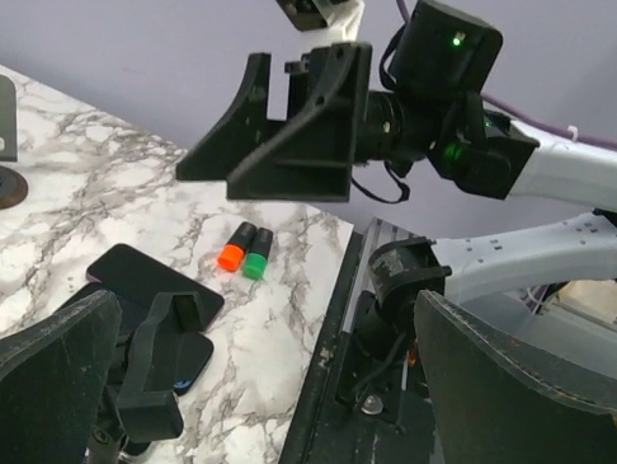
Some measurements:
I'm wondering how far the point at column 517, row 178 is from the point at column 238, row 14. Use cm. Round it.
approximately 51 cm
The point at column 507, row 71 and the point at column 136, row 364: distance in cm? Round it.
approximately 67 cm
how much farther is the point at column 238, row 14 compared to the point at column 126, row 323
Use cm. Round it.
approximately 26 cm
Report the depth value at the point at column 517, row 178. Use cm. Round it.
approximately 43 cm
